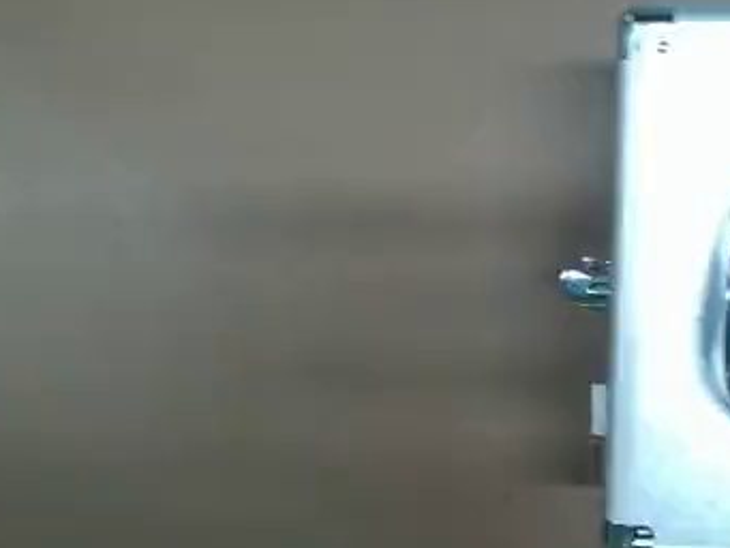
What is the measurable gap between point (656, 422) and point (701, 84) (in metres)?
0.149

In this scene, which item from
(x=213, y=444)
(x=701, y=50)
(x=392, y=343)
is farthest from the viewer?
(x=213, y=444)

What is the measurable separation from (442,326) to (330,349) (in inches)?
3.11

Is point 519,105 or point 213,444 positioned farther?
point 213,444

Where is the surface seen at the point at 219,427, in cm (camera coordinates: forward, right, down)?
(59.7, -10.1, 10.8)

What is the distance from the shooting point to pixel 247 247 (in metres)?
0.578

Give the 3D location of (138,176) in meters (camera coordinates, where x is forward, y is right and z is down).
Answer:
(0.600, -0.152, -0.065)

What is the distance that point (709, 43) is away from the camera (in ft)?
1.112

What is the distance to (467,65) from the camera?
51.9 cm

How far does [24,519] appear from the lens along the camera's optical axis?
65.7 cm

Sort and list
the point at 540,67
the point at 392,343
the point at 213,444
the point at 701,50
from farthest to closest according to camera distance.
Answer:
the point at 213,444
the point at 392,343
the point at 540,67
the point at 701,50

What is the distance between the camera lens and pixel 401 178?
53.9 cm

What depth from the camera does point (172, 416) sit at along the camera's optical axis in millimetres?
608

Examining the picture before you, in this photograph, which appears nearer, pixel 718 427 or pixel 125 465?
pixel 718 427

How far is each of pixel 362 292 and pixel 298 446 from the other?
11.9cm

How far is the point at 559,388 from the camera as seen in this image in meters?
0.516

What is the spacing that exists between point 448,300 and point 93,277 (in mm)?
257

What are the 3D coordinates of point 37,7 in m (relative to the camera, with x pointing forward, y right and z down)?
(0.613, -0.218, -0.179)

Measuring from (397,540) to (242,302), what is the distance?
0.194m

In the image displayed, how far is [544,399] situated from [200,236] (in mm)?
257

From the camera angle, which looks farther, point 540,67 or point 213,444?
point 213,444

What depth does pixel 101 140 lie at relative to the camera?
0.606 m

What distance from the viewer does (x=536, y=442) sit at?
0.524m
